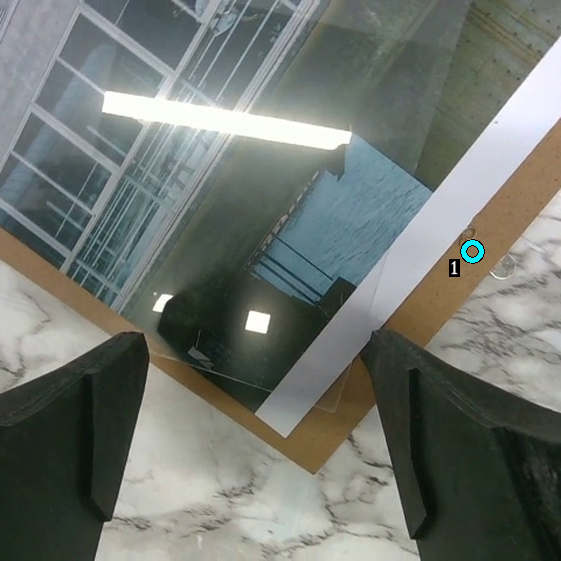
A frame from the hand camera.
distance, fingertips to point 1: 2.9 in
